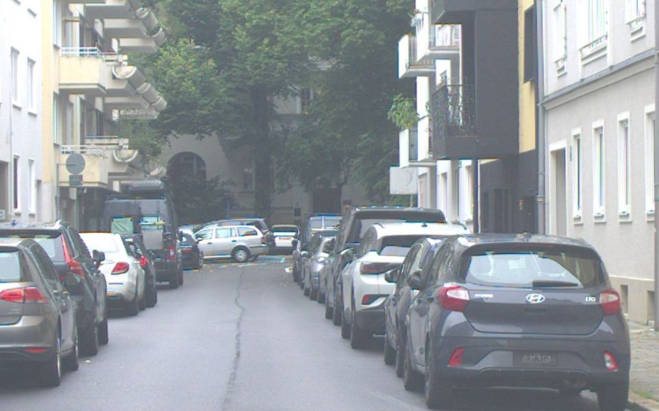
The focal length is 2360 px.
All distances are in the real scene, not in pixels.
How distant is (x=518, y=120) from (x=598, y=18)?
878 cm

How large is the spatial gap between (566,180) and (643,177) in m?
8.12

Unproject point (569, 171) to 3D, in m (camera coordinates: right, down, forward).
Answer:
(4.36, -0.61, 43.21)

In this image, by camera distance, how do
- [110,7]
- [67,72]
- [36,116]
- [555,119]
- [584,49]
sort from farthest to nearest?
[110,7] > [67,72] > [36,116] > [555,119] > [584,49]

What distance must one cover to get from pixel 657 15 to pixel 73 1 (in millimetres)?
35836

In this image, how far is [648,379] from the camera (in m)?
22.9

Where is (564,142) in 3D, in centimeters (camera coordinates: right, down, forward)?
(431, -114, 4344)

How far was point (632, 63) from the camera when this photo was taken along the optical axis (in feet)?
118

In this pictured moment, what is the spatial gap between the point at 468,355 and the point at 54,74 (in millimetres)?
47205

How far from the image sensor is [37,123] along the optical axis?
59.5 meters

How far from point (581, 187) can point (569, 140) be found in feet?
3.22

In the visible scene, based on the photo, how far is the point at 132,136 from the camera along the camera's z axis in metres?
78.7

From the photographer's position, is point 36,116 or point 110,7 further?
point 110,7

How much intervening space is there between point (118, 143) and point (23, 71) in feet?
69.1

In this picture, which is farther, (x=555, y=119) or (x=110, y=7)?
(x=110, y=7)

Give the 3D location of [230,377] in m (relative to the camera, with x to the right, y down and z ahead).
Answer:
(-0.99, 1.72, 23.64)

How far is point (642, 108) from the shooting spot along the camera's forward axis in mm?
35290

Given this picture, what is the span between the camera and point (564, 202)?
143ft

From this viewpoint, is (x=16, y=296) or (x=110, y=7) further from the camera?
(x=110, y=7)

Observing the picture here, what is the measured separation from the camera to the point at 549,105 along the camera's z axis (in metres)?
46.2

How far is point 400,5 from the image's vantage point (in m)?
78.3

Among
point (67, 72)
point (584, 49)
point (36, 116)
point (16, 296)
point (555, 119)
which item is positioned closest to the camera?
point (16, 296)

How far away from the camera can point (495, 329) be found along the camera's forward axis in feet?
64.2
